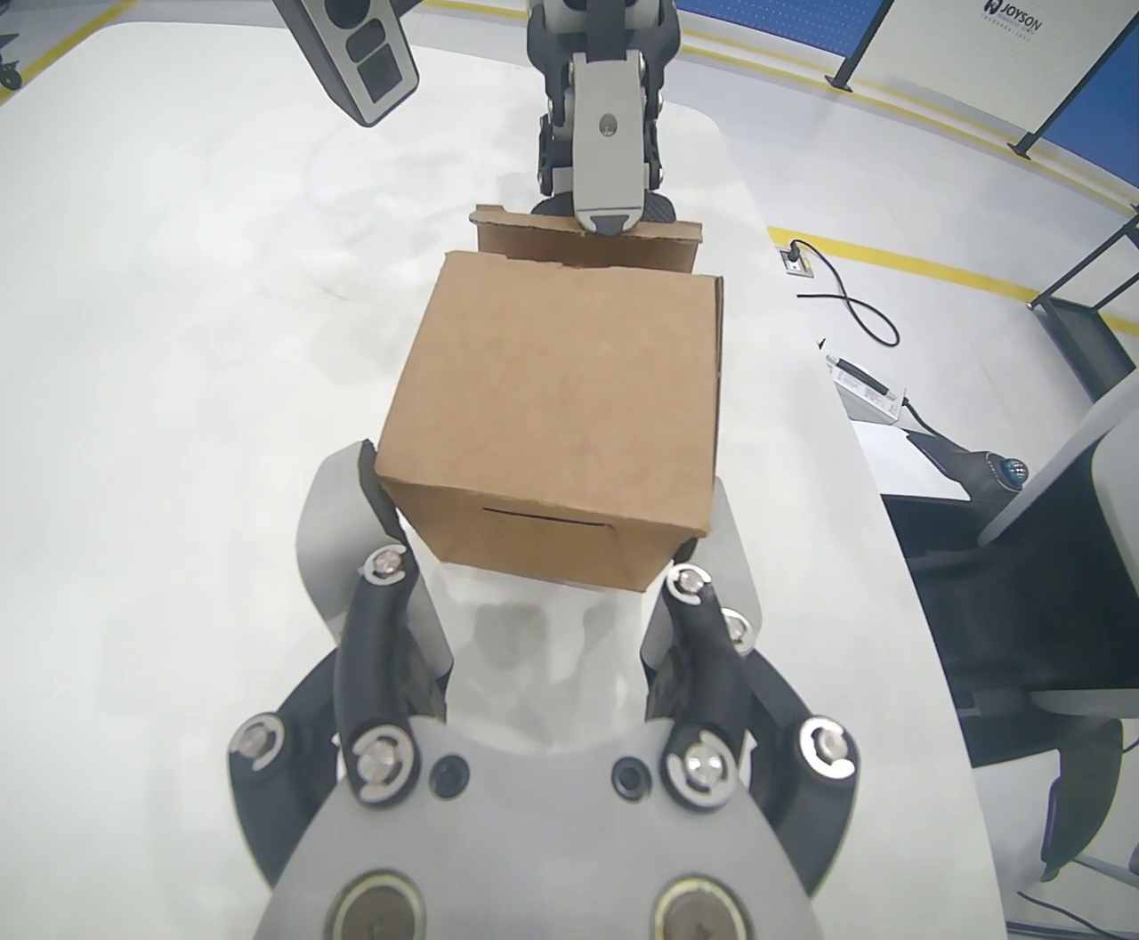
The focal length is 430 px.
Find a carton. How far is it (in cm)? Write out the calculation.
Pixel: (561, 392)
Edges: (391, 405), (716, 438)
Apparent size = sqrt((716 - 391)**2 + (438 - 405)**2) = 327 px
Actual size ~ 8.2 cm
Depth = focal length * actual size / apparent size = 430 * 8.2 / 327 = 10.8 cm
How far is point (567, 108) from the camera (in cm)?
13.2
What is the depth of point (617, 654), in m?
0.167
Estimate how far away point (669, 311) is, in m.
0.117
